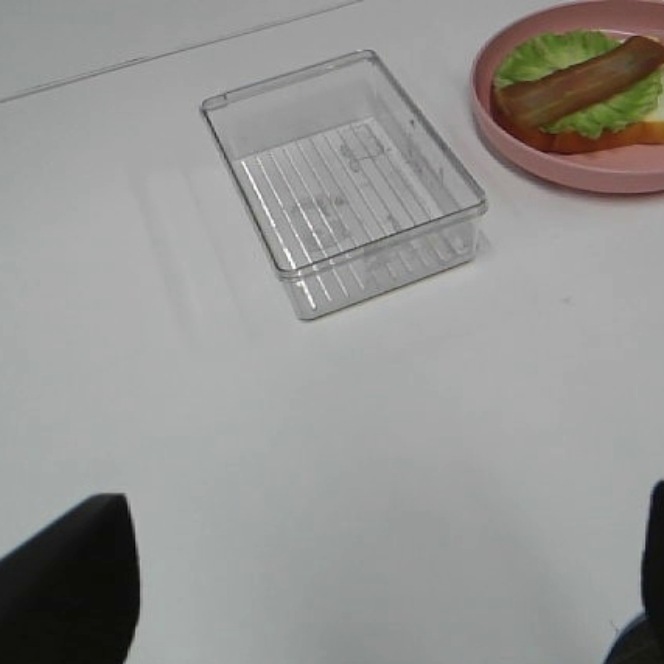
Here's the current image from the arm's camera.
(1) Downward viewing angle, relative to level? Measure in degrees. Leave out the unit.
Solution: 50
